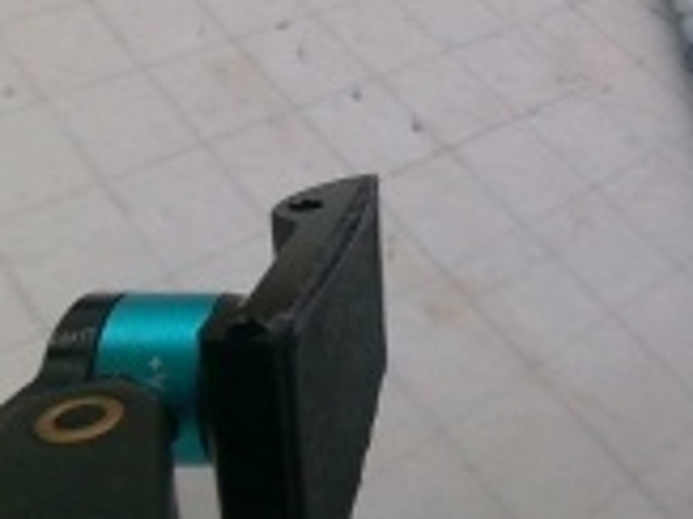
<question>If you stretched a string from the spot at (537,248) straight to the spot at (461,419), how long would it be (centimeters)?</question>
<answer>4.0</answer>
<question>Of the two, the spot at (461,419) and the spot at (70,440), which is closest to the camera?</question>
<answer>spot at (70,440)</answer>
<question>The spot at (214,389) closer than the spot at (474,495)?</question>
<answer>Yep</answer>
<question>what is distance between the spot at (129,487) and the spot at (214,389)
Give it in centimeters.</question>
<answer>1.3</answer>
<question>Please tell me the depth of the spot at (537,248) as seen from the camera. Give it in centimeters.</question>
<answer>17.0</answer>
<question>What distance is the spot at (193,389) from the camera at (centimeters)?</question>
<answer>8.0</answer>
